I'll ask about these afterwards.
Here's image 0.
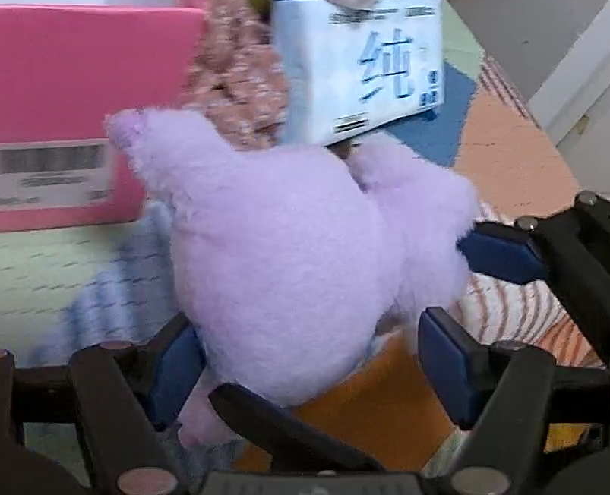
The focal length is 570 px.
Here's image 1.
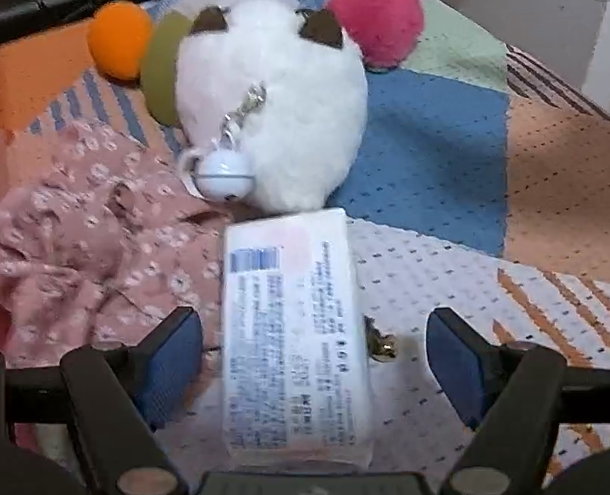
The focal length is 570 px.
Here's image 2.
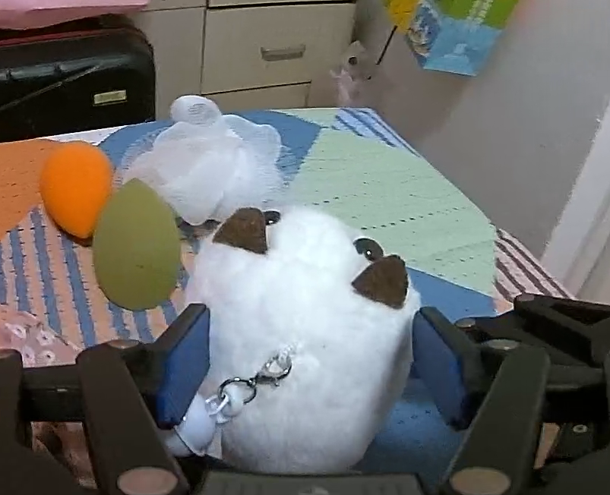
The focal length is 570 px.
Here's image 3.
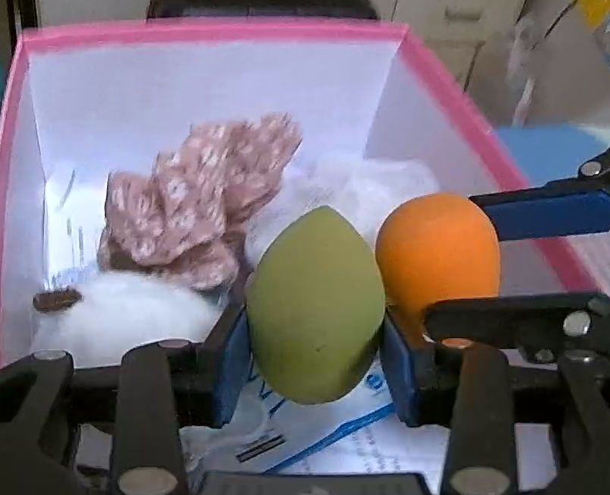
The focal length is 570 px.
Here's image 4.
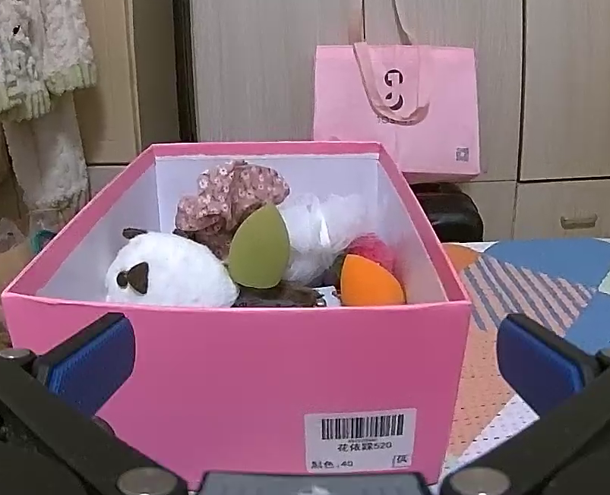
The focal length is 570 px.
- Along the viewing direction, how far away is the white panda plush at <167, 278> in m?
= 0.350
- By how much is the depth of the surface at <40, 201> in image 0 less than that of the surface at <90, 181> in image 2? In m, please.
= 0.061
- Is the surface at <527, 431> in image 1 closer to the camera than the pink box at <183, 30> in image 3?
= yes
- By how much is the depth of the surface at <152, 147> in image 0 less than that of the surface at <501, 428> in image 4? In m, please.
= 0.180
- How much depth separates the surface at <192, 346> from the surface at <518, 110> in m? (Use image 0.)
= 0.277
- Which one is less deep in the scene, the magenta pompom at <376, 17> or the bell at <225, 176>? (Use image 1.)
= bell
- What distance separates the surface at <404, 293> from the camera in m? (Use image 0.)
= 0.161
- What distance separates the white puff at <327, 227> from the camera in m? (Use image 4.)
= 0.409
